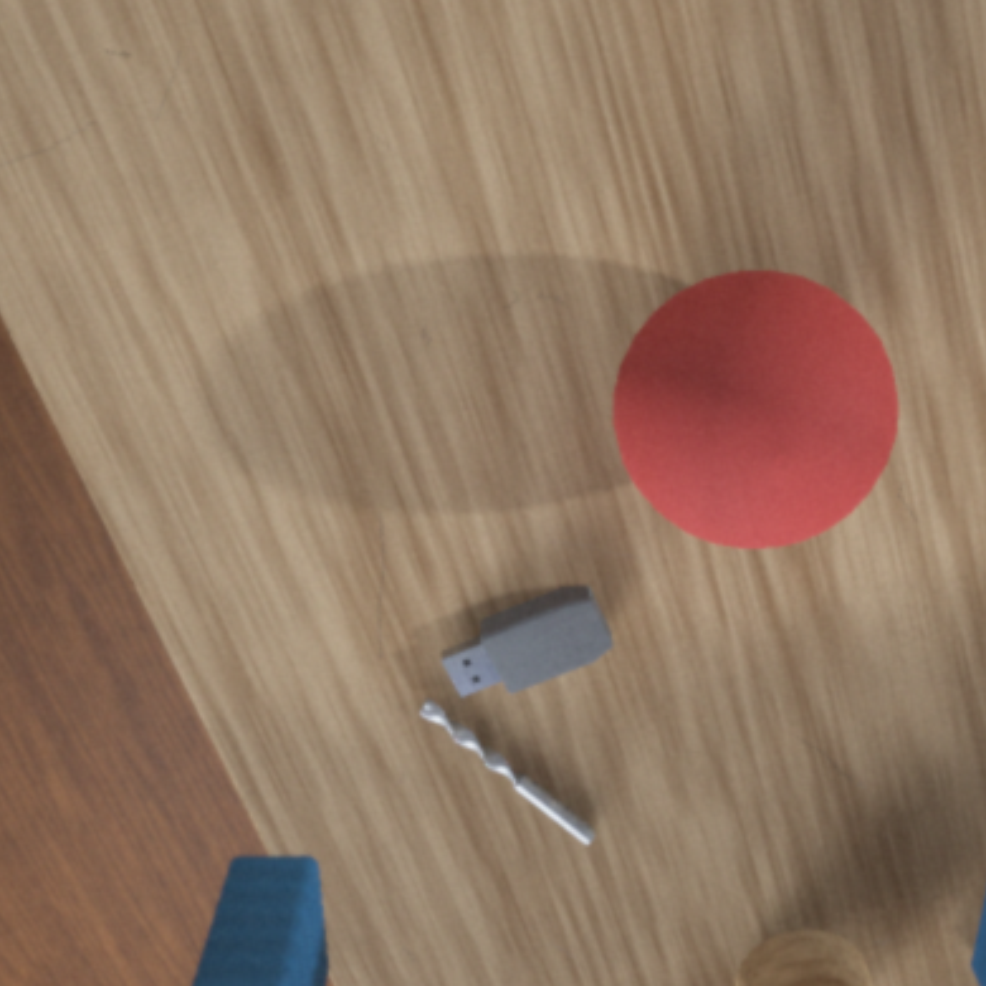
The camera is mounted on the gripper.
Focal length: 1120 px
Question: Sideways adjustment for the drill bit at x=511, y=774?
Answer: Looks like 1.5 cm left.

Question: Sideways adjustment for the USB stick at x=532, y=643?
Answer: Looks like 1.0 cm left.

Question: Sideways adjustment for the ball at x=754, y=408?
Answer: Looks like 2.9 cm right.

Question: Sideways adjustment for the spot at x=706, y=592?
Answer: Looks like 3.3 cm right.

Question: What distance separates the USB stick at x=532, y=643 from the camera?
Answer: It's about 27.1 cm away.

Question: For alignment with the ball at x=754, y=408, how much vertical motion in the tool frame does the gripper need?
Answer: Around 1.5 cm up, I think.

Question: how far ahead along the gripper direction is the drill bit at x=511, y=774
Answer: Estimated 14.7 cm.

